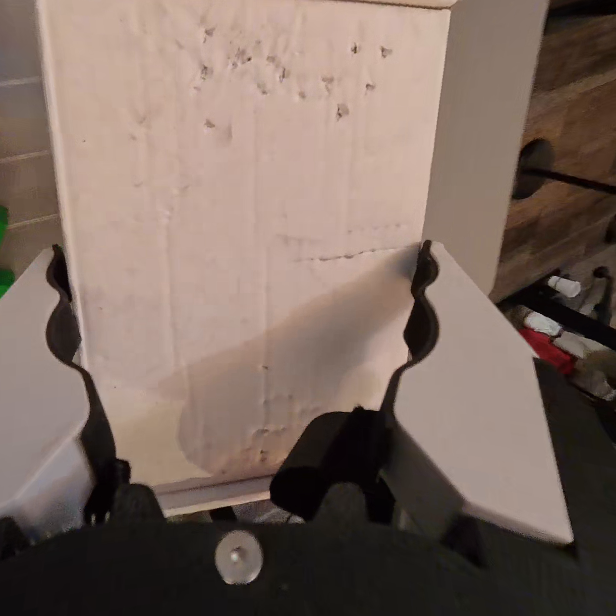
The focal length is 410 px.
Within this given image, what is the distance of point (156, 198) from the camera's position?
0.098 metres

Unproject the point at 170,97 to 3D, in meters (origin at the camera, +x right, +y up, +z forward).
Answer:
(-0.033, 0.052, 0.091)

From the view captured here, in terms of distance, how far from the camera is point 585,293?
9.201 ft

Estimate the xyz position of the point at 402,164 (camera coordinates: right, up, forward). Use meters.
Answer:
(0.027, 0.043, 0.122)

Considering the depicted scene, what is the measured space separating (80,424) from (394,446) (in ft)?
0.177

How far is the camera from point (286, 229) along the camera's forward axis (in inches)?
4.53

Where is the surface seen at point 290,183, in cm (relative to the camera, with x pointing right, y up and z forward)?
(-0.5, 3.5, 11.1)

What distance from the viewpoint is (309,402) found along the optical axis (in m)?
0.141

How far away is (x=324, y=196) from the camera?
11.6 centimetres

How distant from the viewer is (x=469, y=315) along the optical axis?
0.103 meters

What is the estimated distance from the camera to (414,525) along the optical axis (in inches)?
3.05

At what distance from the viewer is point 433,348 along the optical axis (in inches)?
3.67

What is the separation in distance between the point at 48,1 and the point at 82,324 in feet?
0.251

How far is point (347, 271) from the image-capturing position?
128 millimetres
